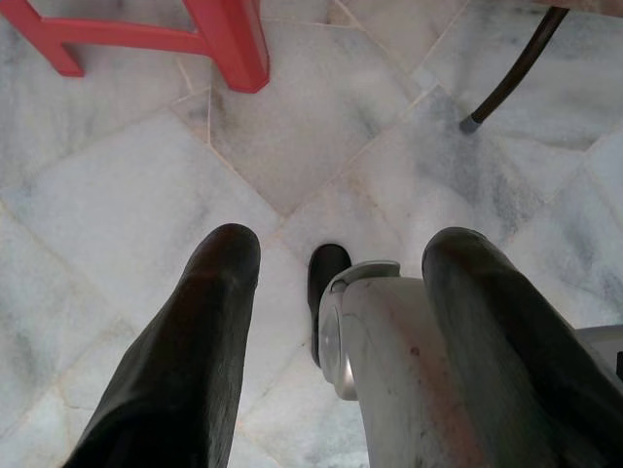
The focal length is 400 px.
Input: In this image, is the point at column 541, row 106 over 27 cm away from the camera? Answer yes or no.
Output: yes
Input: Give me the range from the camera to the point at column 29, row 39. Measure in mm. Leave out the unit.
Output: 523
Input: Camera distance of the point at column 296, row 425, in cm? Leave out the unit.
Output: 62.6
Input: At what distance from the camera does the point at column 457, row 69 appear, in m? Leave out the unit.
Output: 0.646
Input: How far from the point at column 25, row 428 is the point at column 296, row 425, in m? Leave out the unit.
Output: 0.426
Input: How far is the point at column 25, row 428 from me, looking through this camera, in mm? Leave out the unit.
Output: 621
